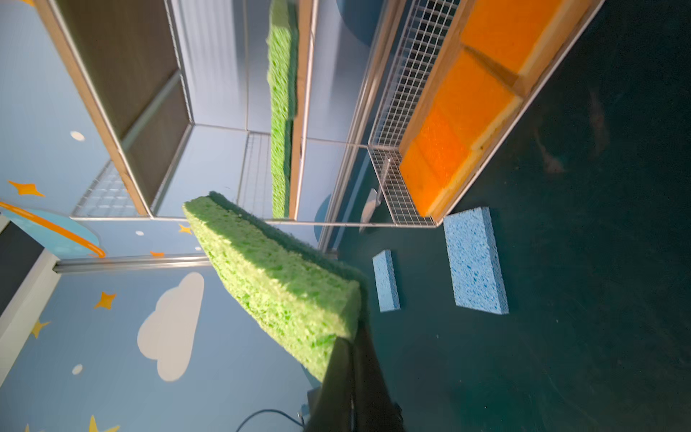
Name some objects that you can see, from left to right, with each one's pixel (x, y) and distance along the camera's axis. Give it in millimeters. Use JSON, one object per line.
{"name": "blue sponge", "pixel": [386, 287], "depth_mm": 559}
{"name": "orange sponge", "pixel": [470, 104], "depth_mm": 302}
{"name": "blue sponge", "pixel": [478, 284], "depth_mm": 315}
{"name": "orange sponge", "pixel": [523, 36], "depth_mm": 242}

